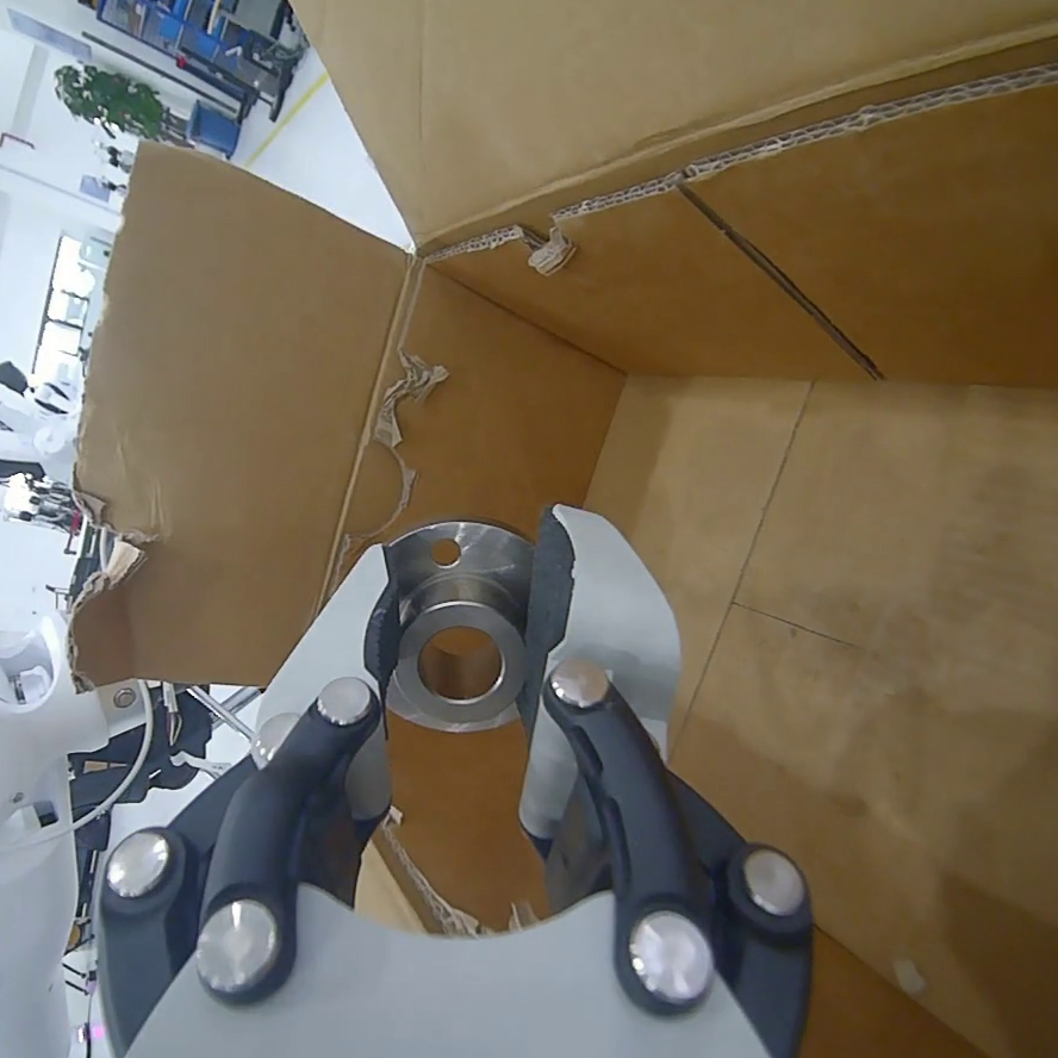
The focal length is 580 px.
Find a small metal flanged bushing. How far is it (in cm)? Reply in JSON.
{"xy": [460, 574], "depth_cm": 13.1}
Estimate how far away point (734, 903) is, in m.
0.064
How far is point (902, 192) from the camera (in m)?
0.121
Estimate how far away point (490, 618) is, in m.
0.124
